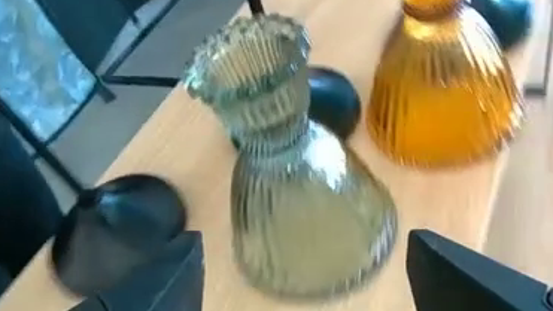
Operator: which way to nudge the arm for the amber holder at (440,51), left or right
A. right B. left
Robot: A
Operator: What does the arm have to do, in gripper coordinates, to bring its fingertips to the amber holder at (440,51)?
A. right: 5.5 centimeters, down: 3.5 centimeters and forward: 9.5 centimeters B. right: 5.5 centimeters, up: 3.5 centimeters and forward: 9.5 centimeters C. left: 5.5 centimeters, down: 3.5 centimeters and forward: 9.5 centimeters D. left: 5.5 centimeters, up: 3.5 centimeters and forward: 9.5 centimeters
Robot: B
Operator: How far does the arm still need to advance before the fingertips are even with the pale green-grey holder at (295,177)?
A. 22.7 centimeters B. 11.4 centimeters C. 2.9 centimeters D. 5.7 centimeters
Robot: D
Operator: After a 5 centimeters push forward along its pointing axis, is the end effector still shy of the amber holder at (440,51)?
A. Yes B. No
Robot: A
